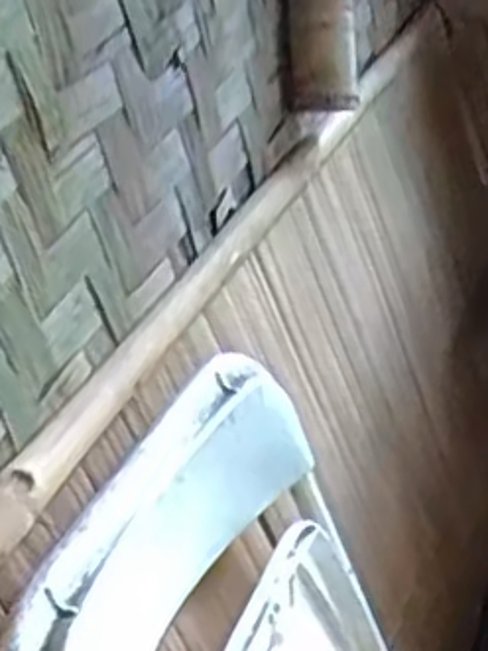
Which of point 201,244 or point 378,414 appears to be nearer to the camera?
point 201,244

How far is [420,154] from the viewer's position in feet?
5.55

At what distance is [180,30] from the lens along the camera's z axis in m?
1.05

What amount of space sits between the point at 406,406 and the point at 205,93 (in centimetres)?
53.8

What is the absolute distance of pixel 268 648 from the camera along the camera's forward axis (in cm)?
88.9

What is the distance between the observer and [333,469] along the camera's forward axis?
125.7 centimetres

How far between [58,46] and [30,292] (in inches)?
7.77

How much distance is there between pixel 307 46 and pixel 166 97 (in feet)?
0.98

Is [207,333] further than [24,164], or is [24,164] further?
[207,333]

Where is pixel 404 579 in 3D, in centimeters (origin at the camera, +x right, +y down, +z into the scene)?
(19.8, 31.3, 133.3)

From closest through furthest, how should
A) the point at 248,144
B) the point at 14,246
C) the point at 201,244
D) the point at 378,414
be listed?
the point at 14,246 → the point at 201,244 → the point at 248,144 → the point at 378,414

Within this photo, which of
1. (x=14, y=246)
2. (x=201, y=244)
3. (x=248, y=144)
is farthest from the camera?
(x=248, y=144)

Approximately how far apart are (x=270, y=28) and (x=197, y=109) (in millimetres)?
214

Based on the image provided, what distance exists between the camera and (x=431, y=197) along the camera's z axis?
171.0 cm

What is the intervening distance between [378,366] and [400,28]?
57.3 centimetres

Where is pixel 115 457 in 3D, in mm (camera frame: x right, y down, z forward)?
(-104, 107, 895)

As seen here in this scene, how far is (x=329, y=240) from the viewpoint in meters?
1.34

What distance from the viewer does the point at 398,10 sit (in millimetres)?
1637

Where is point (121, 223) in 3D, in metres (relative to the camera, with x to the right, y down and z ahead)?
(-0.105, -0.088, 0.962)

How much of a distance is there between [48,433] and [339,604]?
39.0 centimetres

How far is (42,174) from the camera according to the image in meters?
0.86

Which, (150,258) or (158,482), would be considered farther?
(150,258)

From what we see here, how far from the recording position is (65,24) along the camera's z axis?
89.4 centimetres
